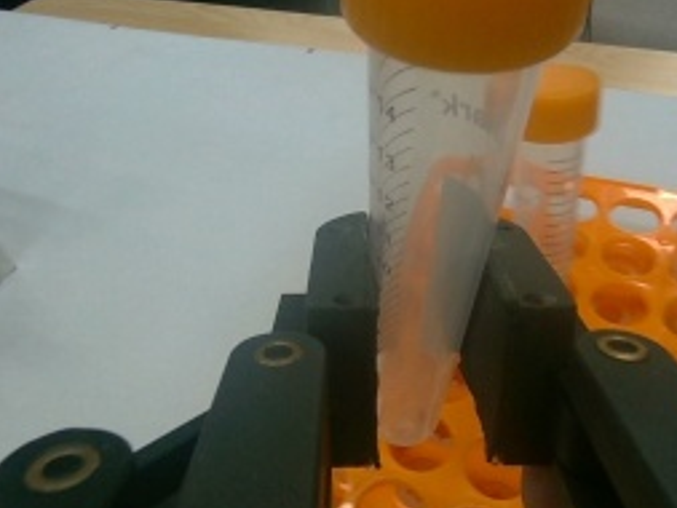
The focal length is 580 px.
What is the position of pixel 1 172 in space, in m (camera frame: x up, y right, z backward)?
(0.051, -0.212, -0.380)

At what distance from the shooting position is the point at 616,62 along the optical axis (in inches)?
16.68

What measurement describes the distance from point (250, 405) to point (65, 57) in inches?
20.06

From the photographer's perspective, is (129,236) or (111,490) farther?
(129,236)

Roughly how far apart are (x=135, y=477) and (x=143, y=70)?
1.479ft

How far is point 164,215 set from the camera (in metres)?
0.327

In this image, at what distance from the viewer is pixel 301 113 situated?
386 millimetres

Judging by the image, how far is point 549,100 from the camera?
4.96 inches

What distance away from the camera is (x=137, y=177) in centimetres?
35.7

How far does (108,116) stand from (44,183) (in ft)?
0.245

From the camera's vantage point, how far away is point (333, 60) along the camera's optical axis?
43.5 cm

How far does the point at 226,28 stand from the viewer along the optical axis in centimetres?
55.2

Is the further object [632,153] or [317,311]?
[632,153]

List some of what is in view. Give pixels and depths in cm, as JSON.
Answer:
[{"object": "orange screw cap", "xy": [474, 6], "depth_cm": 4.5}]

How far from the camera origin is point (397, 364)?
0.093 m

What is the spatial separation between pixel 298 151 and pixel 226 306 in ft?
0.405

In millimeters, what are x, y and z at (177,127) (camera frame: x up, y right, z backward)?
(84, -105, -394)

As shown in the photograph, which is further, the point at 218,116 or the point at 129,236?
the point at 218,116
